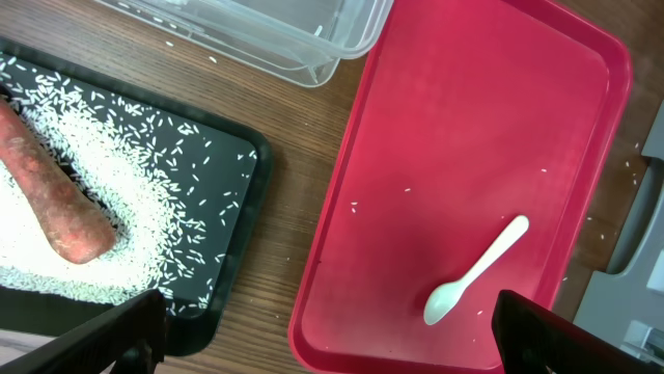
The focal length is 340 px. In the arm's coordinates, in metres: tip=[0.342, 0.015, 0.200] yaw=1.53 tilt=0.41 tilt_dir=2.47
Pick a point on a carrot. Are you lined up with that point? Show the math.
Carrot: pixel (79, 232)
Going straight down, the gripper lands at: (271, 195)
Error right in the image: about -0.135 m
Error up in the image: about -0.016 m
Image right, in the arm's axes = (cos(yaw), sin(yaw)) = (cos(1.53), sin(1.53)) = (0.041, 0.999)
Image up, in the arm's axes = (-sin(yaw), cos(yaw)) = (-0.999, 0.041)
Move = error right * image right + error up * image up = -0.135 * (0.041, 0.999) + (-0.016) * (-0.999, 0.041) = (0.010, -0.136) m
Goal = tip + move = (0.342, 0.015) + (0.010, -0.136) = (0.352, -0.121) m
Length of the move = sqrt(0.010^2 + (-0.136)^2) = 0.136 m
Lined up (within 0.02 m)? 0.136 >= 0.02, so no
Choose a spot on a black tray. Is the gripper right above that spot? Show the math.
Black tray: pixel (35, 313)
Going straight down, the gripper lands at: (271, 195)
Error right in the image: about -0.179 m
Error up in the image: about -0.082 m
Image right, in the arm's axes = (cos(yaw), sin(yaw)) = (cos(1.53), sin(1.53)) = (0.041, 0.999)
Image up, in the arm's axes = (-sin(yaw), cos(yaw)) = (-0.999, 0.041)
Move = error right * image right + error up * image up = -0.179 * (0.041, 0.999) + (-0.082) * (-0.999, 0.041) = (0.075, -0.182) m
Goal = tip + move = (0.342, 0.015) + (0.075, -0.182) = (0.417, -0.167) m
Length of the move = sqrt(0.075^2 + (-0.182)^2) = 0.197 m
Lined up (within 0.02 m)? 0.197 >= 0.02, so no
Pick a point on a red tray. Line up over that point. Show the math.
Red tray: pixel (494, 92)
Going straight down, the gripper lands at: (271, 195)
Error right in the image: about 0.223 m
Error up in the image: about 0.099 m
Image right, in the arm's axes = (cos(yaw), sin(yaw)) = (cos(1.53), sin(1.53)) = (0.041, 0.999)
Image up, in the arm's axes = (-sin(yaw), cos(yaw)) = (-0.999, 0.041)
Move = error right * image right + error up * image up = 0.223 * (0.041, 0.999) + 0.099 * (-0.999, 0.041) = (-0.090, 0.227) m
Goal = tip + move = (0.342, 0.015) + (-0.090, 0.227) = (0.252, 0.242) m
Length of the move = sqrt((-0.090)^2 + 0.227^2) = 0.244 m
Already lined up (within 0.02 m)? 0.244 >= 0.02, so no
